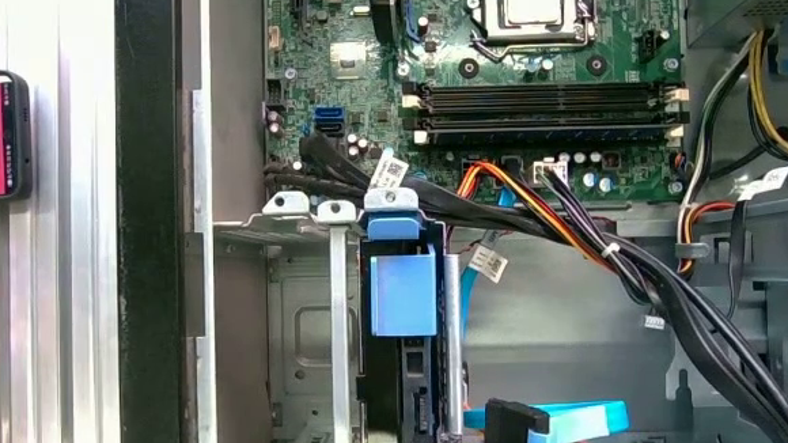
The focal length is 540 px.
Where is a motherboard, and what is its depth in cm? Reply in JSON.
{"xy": [444, 49], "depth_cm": 31.5}
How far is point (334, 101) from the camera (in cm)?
31.5
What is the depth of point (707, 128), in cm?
31.0
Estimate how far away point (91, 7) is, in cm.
33.9
